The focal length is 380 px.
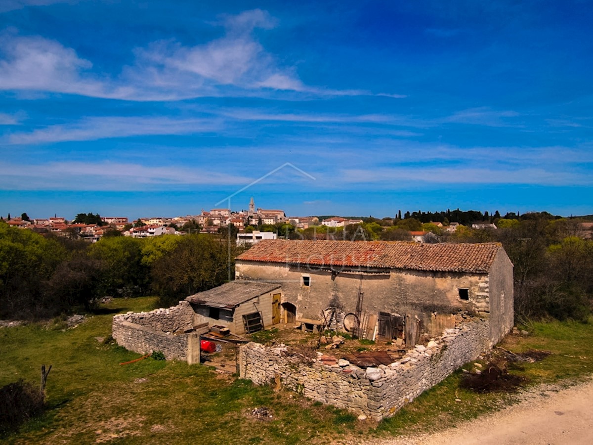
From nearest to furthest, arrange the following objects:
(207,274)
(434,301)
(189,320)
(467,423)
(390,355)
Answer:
1. (467,423)
2. (390,355)
3. (434,301)
4. (189,320)
5. (207,274)

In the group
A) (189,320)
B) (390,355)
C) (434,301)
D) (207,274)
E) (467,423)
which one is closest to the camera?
(467,423)

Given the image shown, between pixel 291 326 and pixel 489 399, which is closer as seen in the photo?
pixel 489 399

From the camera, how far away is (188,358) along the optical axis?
1488 centimetres

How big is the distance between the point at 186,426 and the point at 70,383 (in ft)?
19.5

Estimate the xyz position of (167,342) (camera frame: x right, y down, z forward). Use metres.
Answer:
(-5.31, 4.93, 15.62)

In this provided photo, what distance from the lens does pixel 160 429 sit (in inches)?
397

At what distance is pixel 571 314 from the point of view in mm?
21359

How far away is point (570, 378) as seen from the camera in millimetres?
12844

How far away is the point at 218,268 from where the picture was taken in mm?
26547

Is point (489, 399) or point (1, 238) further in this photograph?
point (1, 238)

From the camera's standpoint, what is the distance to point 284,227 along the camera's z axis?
2874 inches

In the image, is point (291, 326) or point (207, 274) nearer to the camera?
point (291, 326)

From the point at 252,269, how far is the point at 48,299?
1345cm

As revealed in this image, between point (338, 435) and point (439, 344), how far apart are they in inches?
208

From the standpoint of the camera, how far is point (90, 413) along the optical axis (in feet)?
36.4

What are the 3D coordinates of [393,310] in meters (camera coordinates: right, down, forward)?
(4.66, 4.21, 18.23)

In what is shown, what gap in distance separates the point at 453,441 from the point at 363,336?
950 cm

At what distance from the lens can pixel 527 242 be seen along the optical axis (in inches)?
1093

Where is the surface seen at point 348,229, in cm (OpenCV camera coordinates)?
(870, 111, 6344)

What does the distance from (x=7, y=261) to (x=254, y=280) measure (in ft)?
53.8

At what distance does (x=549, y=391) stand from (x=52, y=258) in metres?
30.4

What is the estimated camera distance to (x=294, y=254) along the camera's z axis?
22500 millimetres
